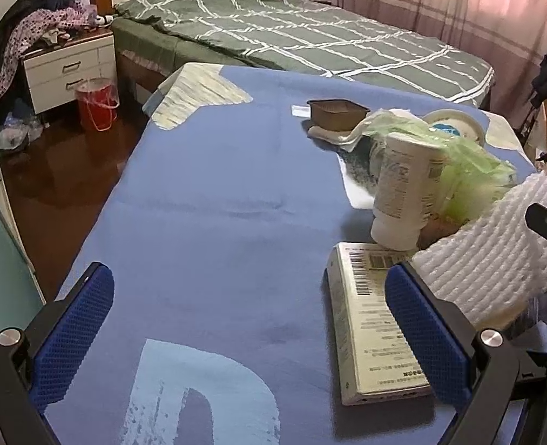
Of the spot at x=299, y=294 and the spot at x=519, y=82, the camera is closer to the spot at x=299, y=294.
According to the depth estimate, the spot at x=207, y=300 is 24 cm from the camera.
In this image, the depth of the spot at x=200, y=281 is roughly 25 cm.
